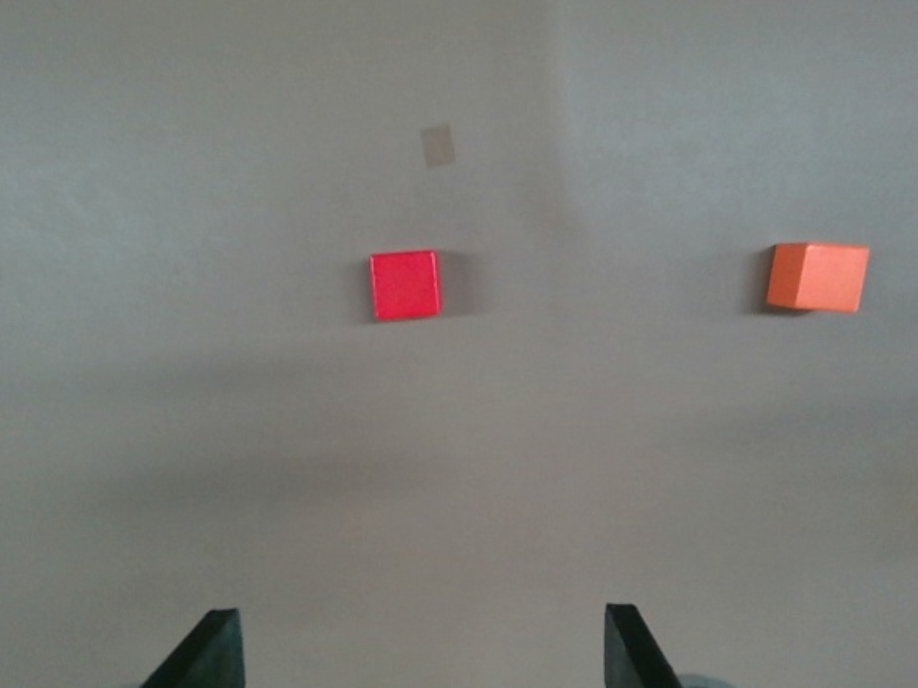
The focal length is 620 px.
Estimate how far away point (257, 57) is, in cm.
46.4
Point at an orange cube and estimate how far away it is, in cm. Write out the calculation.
Position in the image: (814, 275)
Edge pixels: (814, 309), (820, 243)
Size in pixels = sqrt((820 - 814)^2 + (309 - 243)^2) = 66 px
True size: about 4.9 cm
Depth = focal length * true size / size in pixels = 620 * 4.9 / 66 = 46.0 cm
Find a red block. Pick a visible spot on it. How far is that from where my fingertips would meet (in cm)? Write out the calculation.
Where the fingertips would meet: pixel (427, 618), depth: about 16.4 cm
Red block: pixel (405, 277), depth: about 45.7 cm
Ahead = object depth - fingertip depth = 45.7 - 16.4 = 29.3 cm
Right of the fingertips: about -3.4 cm
Down from the fingertips: about -14.3 cm
Straight-line distance = sqrt(ahead^2 + right^2 + down^2) = sqrt(29.3^2 + (-3.4)^2 + (-14.3)^2) = 32.8 cm
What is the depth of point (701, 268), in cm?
50.1
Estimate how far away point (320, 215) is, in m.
0.490
